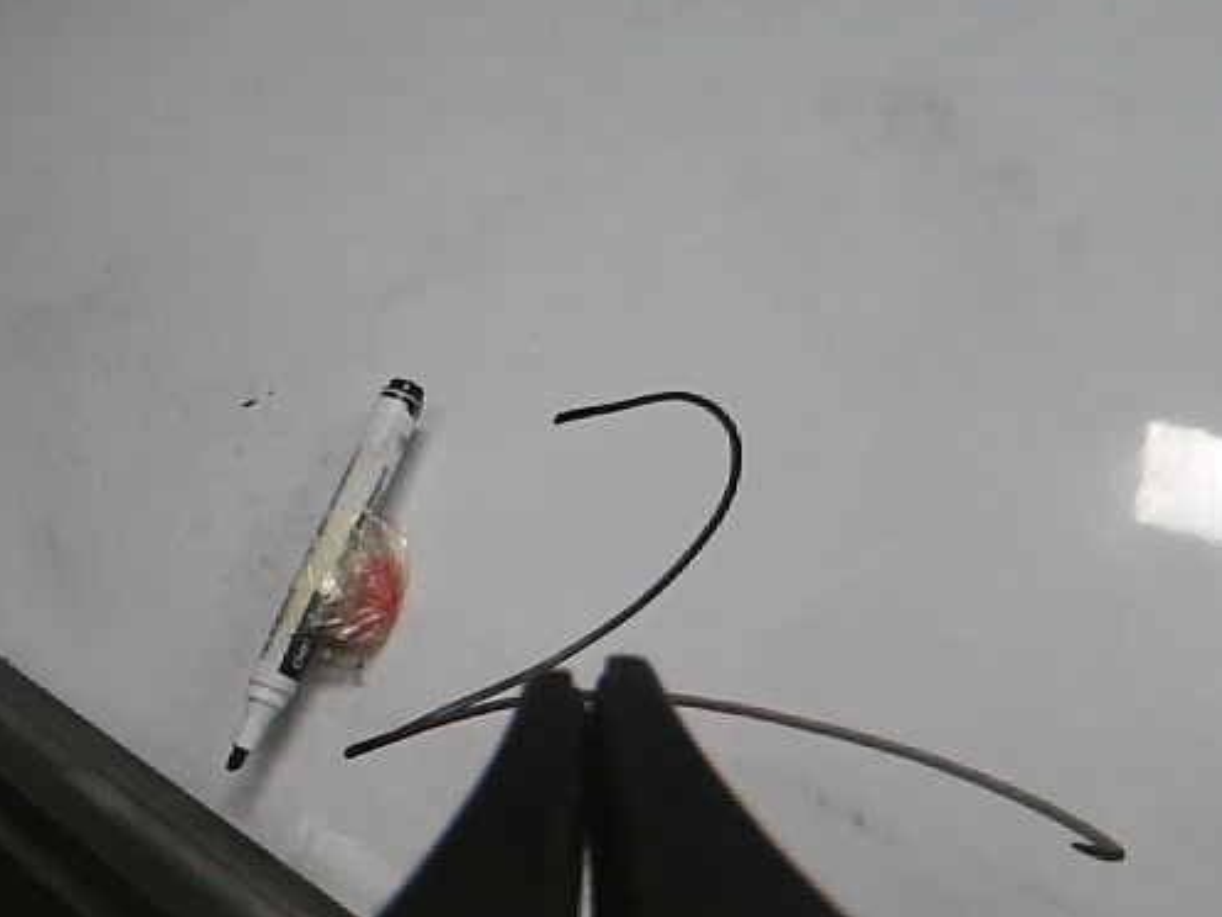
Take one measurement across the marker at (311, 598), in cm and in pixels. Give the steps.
Physical size ≈ 13.7 cm
Edge pixels: (231, 771), (412, 382)
Apparent size = √((412 - 231)² + (771 - 382)²) = 429 px
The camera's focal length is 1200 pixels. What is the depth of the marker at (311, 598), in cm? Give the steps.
Distance from the camera = focal length · physical size / apparent size = 1200 · 13.7 / 429 = 38.3 cm
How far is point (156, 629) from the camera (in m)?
0.434
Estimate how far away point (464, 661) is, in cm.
38.0
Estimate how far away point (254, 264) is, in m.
0.513
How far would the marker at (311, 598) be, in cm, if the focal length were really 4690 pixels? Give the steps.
Distance from the camera = focal length · physical size / apparent size = 4690 · 13.7 / 429 = 149.8 cm
